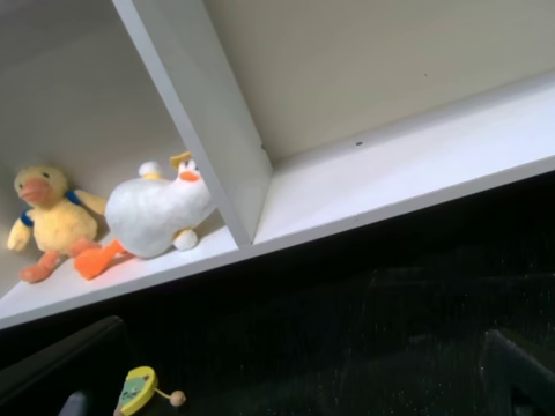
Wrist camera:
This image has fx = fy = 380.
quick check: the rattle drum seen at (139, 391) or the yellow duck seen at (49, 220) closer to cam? The rattle drum is closer to the camera.
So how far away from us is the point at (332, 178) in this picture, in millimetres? Around 380 mm.
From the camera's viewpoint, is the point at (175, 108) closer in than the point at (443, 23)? Yes.
